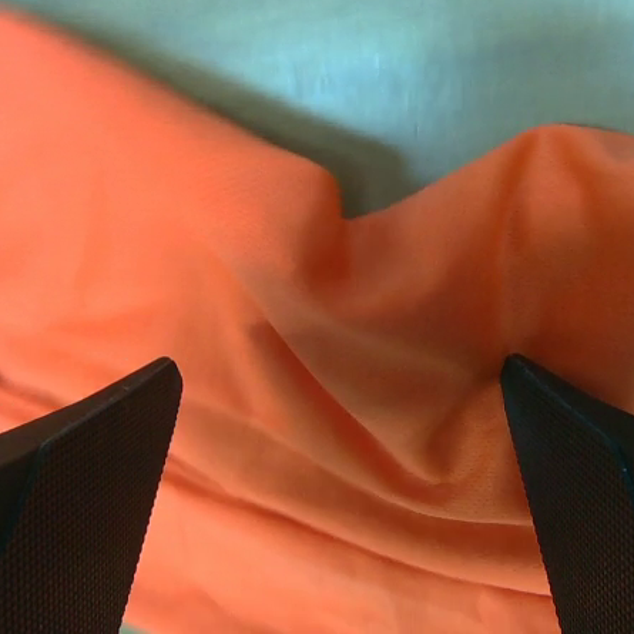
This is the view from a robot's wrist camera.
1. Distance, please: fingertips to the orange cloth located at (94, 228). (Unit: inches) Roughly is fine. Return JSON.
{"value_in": 4}
